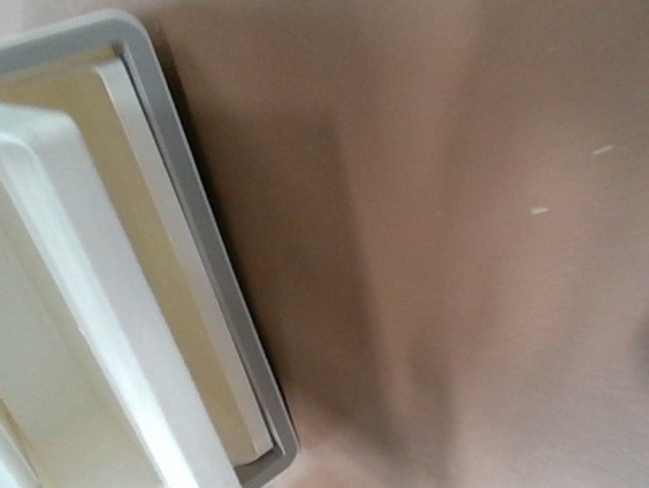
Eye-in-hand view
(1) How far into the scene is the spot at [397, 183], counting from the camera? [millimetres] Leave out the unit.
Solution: 209
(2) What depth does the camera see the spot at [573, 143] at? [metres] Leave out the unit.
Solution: 0.147
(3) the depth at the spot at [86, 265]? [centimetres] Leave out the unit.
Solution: 18.4
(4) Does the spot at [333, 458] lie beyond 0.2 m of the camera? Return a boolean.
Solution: true
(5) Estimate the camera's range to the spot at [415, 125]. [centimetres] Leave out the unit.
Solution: 19.1
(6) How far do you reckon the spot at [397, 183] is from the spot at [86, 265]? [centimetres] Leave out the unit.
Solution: 10.0
